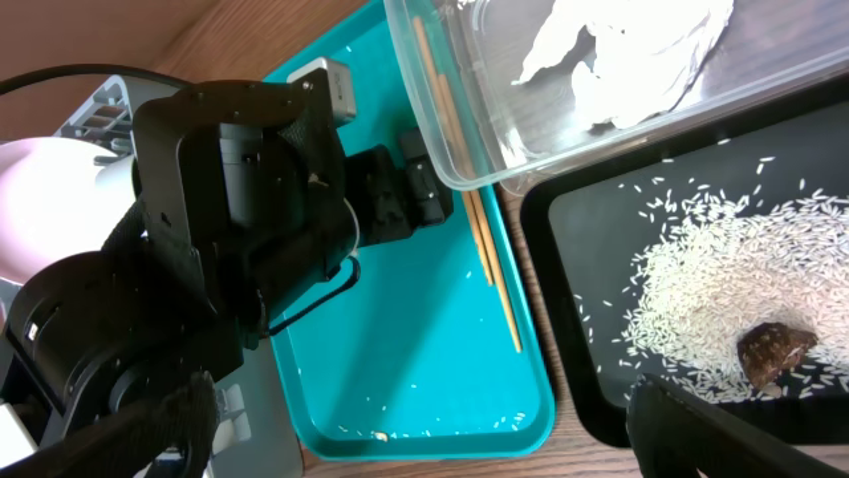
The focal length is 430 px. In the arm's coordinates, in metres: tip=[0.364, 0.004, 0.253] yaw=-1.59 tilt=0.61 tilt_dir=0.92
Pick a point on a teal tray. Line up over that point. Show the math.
Teal tray: pixel (402, 365)
Where the gripper would land: (593, 259)
Gap right in the picture ≈ -0.169 m
Gap up in the picture ≈ -0.115 m
Picture right, in the arm's axes = (cos(yaw), sin(yaw)) = (cos(-1.59), sin(-1.59)) = (-0.019, -1.000)
Picture up, in the arm's axes = (-sin(yaw), cos(yaw)) = (1.000, -0.019)
Move = gap right · picture right + gap up · picture up = -0.169 · (-0.019, -1.000) + (-0.115) · (1.000, -0.019) = (-0.112, 0.171) m
New position = tip + move = (0.364, 0.004) + (-0.112, 0.171) = (0.252, 0.175) m
Length of the move = √((-0.112)² + 0.171²) = 0.204 m
Lined up before the move (within 0.02 m)? 0.204 ≥ 0.02, so no
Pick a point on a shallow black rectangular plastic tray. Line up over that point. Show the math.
Shallow black rectangular plastic tray: pixel (585, 227)
Where the gripper would land: (593, 259)
Gap right in the picture ≈ -0.006 m
Gap up in the picture ≈ 0.023 m
Picture right, in the arm's axes = (cos(yaw), sin(yaw)) = (cos(-1.59), sin(-1.59)) = (-0.019, -1.000)
Picture up, in the arm's axes = (-sin(yaw), cos(yaw)) = (1.000, -0.019)
Move = gap right · picture right + gap up · picture up = -0.006 · (-0.019, -1.000) + 0.023 · (1.000, -0.019) = (0.023, 0.006) m
New position = tip + move = (0.364, 0.004) + (0.023, 0.006) = (0.387, 0.010) m
Length of the move = √(0.023² + 0.006²) = 0.024 m
Lined up before the move (within 0.02 m)? 0.024 ≥ 0.02, so no
